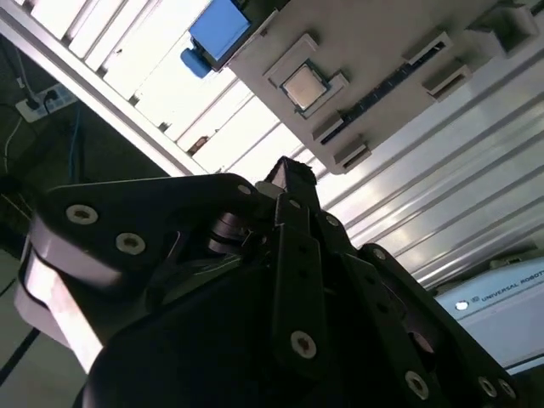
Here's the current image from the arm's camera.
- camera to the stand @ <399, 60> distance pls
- 316mm
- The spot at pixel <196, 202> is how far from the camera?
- 98mm
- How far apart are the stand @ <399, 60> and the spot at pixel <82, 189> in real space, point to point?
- 316mm
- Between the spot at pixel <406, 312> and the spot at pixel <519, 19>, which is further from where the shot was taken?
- The spot at pixel <519, 19>
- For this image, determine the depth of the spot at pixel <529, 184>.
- 386mm
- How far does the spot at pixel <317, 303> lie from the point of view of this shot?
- 76mm
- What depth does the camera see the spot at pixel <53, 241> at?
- 69mm
